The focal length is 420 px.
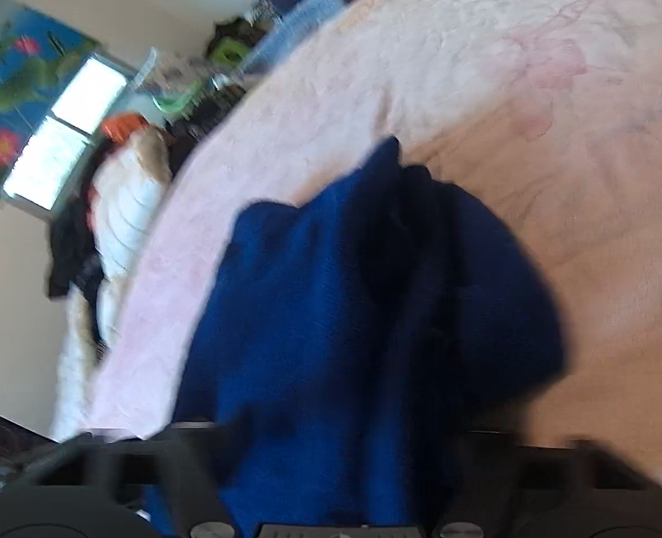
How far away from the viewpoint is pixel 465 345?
128 mm

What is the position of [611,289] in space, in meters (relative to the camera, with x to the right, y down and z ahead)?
(0.088, 0.005, 0.114)

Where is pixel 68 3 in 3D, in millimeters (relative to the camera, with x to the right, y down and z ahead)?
(-1709, -1794, 1984)

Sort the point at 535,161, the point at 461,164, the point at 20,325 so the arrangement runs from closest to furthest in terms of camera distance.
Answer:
the point at 535,161, the point at 461,164, the point at 20,325

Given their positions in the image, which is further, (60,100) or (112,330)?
(60,100)

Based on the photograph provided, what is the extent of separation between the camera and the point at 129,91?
2253 millimetres

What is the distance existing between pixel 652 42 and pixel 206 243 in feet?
1.501

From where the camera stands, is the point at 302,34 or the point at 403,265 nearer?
the point at 403,265

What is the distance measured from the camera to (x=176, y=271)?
534mm

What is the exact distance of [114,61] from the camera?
7.231ft

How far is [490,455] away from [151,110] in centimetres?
261.6

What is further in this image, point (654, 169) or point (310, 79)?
point (310, 79)

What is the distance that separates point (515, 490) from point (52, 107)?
2.690 metres

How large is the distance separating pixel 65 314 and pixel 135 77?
1.496 metres

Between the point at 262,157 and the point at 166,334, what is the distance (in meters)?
0.230

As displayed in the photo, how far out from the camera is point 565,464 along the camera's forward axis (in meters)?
0.070

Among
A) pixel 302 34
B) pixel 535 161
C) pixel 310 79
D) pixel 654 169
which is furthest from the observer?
pixel 302 34

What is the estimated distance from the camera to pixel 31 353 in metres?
1.782

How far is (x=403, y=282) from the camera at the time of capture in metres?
0.137

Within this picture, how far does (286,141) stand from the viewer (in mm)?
413

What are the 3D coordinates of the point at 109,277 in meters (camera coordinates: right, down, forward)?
(-0.535, 0.011, 0.933)

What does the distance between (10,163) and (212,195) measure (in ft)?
6.790

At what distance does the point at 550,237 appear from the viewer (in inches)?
5.55
